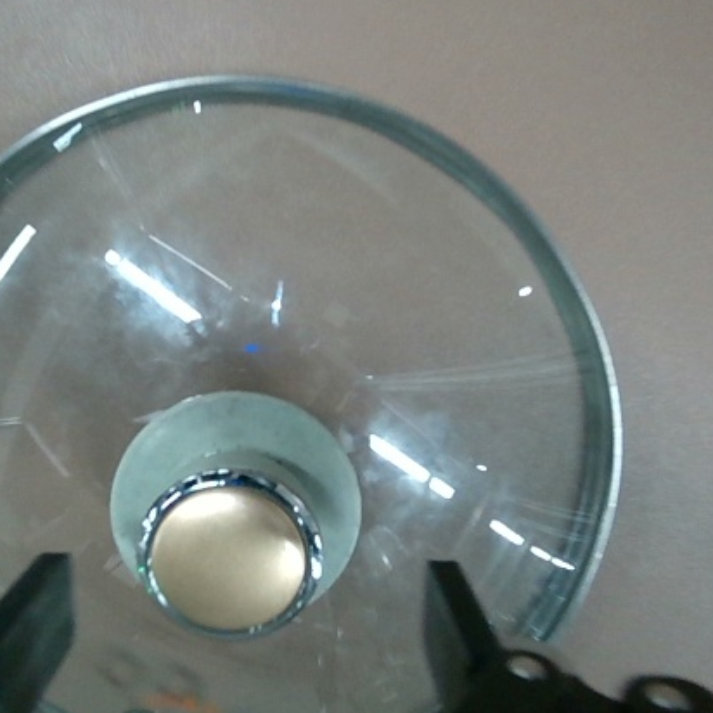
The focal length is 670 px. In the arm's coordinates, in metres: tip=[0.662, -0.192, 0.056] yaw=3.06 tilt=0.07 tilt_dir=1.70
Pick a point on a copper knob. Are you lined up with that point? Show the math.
Copper knob: at (229, 558)
Where the gripper would land: (248, 601)
Offset right in the image ~ -0.003 m
Offset up in the image ~ 0.021 m
Image right, in the arm's axes = (cos(yaw), sin(yaw)) = (cos(3.06), sin(3.06)) = (-0.997, 0.082)
Image up, in the arm's axes = (-sin(yaw), cos(yaw)) = (-0.082, -0.997)
Move = offset right * image right + offset up * image up = -0.003 * (-0.997, 0.082) + 0.021 * (-0.082, -0.997) = (0.001, -0.021) m
New position = tip + move = (0.662, -0.192) + (0.001, -0.021) = (0.663, -0.213) m
Length of the move = sqrt(0.001**2 + (-0.021)**2) = 0.021 m
Lined up (within 0.02 m)? 0.021 >= 0.02, so no
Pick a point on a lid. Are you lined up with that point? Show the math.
Lid: at (251, 253)
Where the gripper would land: (248, 601)
Offset right in the image ~ 0.001 m
Offset up in the image ~ 0.084 m
Image right, in the arm's axes = (cos(yaw), sin(yaw)) = (cos(3.06), sin(3.06)) = (-0.997, 0.082)
Image up, in the arm's axes = (-sin(yaw), cos(yaw)) = (-0.082, -0.997)
Move = offset right * image right + offset up * image up = 0.001 * (-0.997, 0.082) + 0.084 * (-0.082, -0.997) = (-0.008, -0.084) m
New position = tip + move = (0.662, -0.192) + (-0.008, -0.084) = (0.654, -0.276) m
Length of the move = sqrt((-0.008)**2 + (-0.084)**2) = 0.084 m
Lined up (within 0.02 m)? 0.084 >= 0.02, so no
